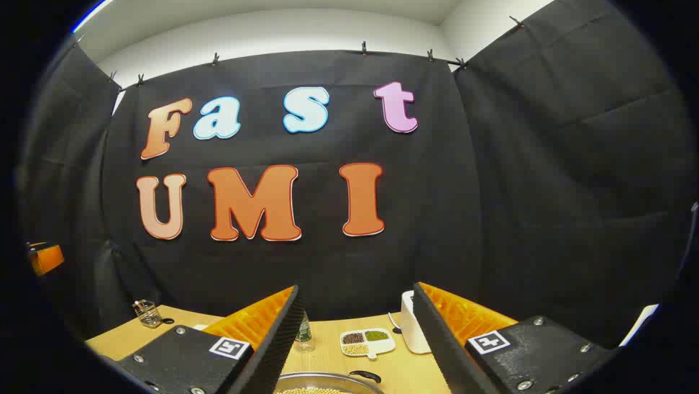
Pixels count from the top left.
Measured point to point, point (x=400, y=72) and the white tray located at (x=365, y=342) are 1332mm apart.
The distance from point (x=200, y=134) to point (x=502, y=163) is 1339mm.
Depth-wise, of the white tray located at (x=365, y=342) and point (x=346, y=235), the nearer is the white tray located at (x=365, y=342).
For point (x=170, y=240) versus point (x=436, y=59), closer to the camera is point (x=170, y=240).
